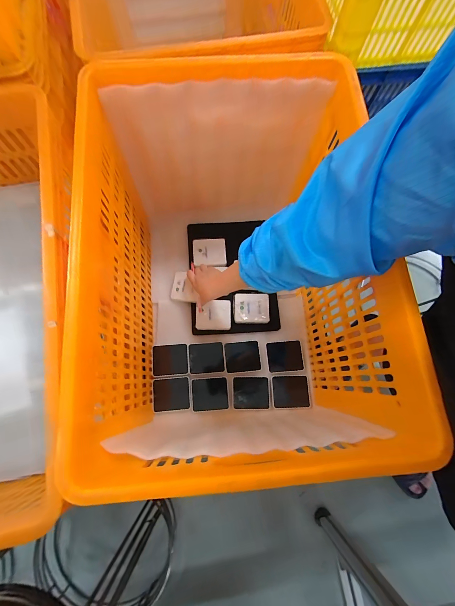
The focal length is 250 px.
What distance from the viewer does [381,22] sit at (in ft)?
2.047

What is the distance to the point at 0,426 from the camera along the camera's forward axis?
459 mm

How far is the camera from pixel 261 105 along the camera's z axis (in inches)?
21.00

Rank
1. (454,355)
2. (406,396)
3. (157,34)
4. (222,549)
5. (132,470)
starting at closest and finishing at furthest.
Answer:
(132,470)
(406,396)
(454,355)
(222,549)
(157,34)

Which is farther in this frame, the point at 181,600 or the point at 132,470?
the point at 181,600

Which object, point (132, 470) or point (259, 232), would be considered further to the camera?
point (259, 232)

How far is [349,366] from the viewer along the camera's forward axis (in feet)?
1.579

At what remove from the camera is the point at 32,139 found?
19.63 inches

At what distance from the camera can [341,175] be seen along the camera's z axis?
0.987 feet

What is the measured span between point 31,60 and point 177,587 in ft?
4.042

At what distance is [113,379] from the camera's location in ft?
1.349

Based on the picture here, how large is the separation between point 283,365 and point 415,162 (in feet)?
3.536

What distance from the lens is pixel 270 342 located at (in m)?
0.689

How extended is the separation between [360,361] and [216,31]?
4.127 ft

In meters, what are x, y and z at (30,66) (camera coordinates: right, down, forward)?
(-0.341, -0.405, 0.462)

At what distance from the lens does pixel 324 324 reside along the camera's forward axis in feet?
1.911

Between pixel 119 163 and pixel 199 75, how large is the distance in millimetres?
247

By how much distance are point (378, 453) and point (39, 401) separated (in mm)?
581

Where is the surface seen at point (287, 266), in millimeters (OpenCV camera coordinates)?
(93, -55, 403)

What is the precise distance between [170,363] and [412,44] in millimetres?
983

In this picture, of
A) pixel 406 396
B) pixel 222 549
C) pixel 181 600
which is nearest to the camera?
pixel 406 396

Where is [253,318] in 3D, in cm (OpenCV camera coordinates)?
(7.0, 4.7, 69.2)
